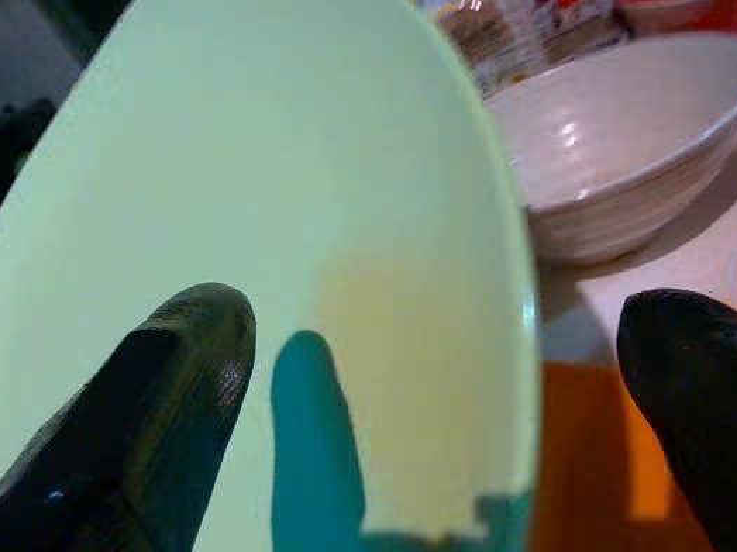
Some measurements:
estimated depth of point (664, 228) - 26.6cm.
closer one (point (371, 499), point (195, 402)) - Point (195, 402).
line length point (391, 26) to point (275, 164) - 5.1cm.
